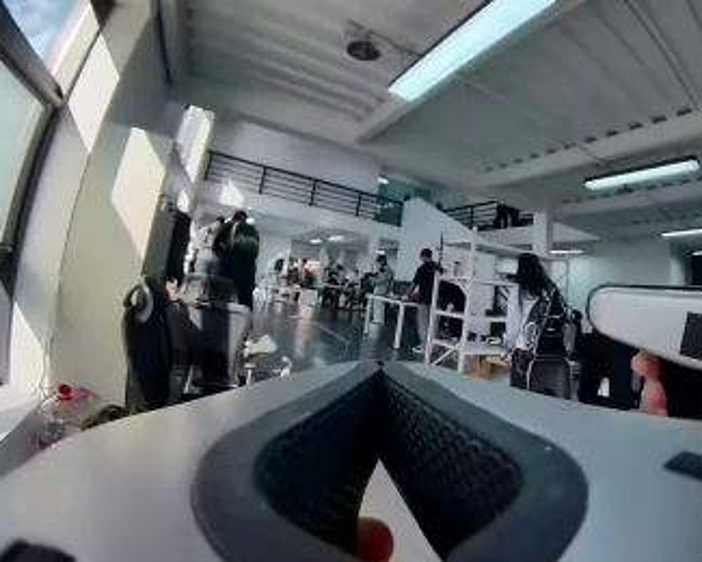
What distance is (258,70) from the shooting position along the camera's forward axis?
2.256 meters

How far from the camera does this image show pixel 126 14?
4.097 feet

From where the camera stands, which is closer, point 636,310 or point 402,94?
point 636,310

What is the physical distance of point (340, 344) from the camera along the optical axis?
14.161ft

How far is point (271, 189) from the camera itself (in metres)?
4.245

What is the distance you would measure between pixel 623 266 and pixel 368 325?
3892 millimetres

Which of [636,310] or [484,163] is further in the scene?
[484,163]

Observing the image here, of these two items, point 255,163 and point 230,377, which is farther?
point 255,163

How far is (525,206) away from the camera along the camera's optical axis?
3.729 m

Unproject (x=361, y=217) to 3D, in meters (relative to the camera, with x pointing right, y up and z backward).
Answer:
(0.150, 0.898, -4.564)

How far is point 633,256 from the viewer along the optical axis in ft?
12.304

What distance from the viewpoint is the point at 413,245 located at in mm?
4446

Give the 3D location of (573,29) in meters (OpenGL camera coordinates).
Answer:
(1.291, 1.387, -1.258)

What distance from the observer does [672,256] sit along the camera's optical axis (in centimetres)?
331.8

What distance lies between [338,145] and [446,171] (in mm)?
1299

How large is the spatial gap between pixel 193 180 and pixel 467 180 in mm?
3529

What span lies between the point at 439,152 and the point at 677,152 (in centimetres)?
257.1

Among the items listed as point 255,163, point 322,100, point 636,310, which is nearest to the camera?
point 636,310

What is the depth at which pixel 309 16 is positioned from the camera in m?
1.586

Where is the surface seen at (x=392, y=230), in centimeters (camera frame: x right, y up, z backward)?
(60.0, 73.2, -470.1)

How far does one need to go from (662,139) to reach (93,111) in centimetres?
400.3

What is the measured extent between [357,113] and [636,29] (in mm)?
2346

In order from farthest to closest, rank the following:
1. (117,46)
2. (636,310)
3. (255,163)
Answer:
(255,163) → (117,46) → (636,310)
